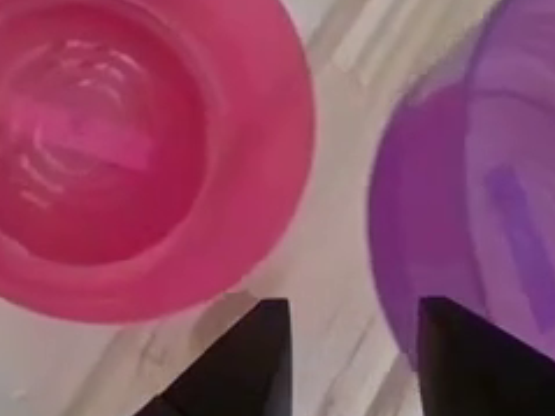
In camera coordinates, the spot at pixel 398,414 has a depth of 284 mm.
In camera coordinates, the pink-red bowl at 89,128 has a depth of 239 mm.
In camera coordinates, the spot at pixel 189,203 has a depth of 251 mm.
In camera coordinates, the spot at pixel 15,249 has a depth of 223 mm.
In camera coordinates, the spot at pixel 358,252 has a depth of 283 mm.
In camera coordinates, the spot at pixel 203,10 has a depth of 242 mm.
